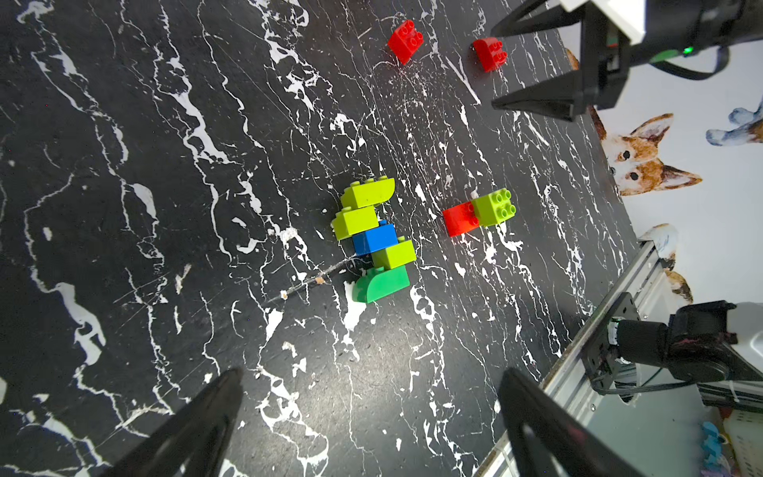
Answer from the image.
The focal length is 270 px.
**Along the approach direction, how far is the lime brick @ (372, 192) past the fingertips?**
17.1 cm

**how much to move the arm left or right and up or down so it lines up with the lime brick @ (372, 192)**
Left by 0.0 cm, then up by 0.9 cm

